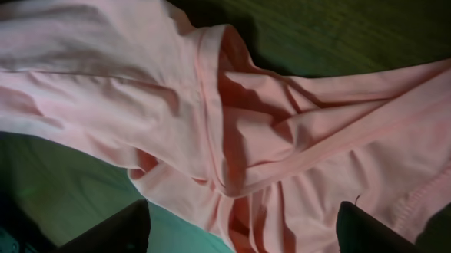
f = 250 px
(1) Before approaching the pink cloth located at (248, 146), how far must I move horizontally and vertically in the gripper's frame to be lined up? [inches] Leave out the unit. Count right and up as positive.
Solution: [0.1, -1.5]
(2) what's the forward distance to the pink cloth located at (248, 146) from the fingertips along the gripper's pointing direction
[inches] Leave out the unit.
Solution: 5.1
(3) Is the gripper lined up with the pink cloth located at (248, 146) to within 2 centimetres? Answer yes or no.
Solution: No.
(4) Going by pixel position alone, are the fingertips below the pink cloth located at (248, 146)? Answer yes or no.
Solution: Yes.
